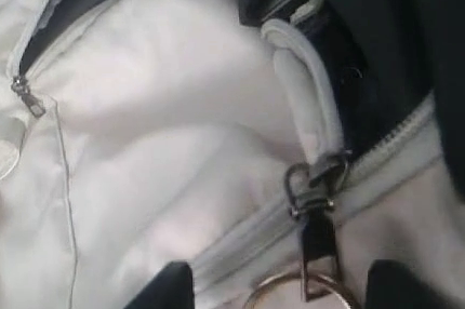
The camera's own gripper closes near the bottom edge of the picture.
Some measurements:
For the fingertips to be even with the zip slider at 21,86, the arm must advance 27.7 centimeters.
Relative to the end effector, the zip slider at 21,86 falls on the left.
